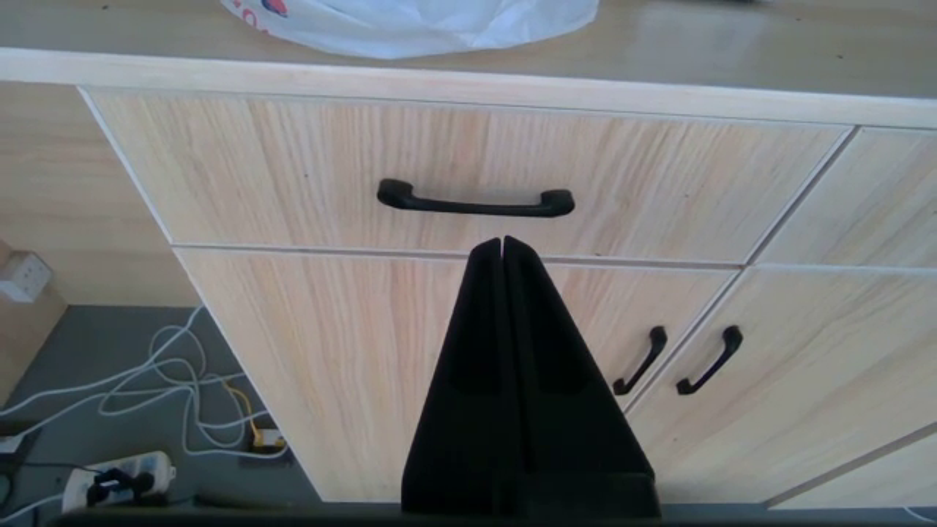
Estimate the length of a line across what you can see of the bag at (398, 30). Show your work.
True size: about 15.9 cm
Edge pixels: (259, 30), (576, 30)
Size in the image = 576 - 259 = 317 px
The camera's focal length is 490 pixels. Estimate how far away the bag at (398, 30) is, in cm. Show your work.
Distance = focal length * true size / size in the image = 490 * 15.9 / 317 = 24.6 cm
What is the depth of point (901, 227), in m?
0.319
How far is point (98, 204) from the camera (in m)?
0.938
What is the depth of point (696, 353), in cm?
45.0
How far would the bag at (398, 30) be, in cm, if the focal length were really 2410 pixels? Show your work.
Distance = focal length * true size / size in the image = 2410 * 15.9 / 317 = 120.9 cm
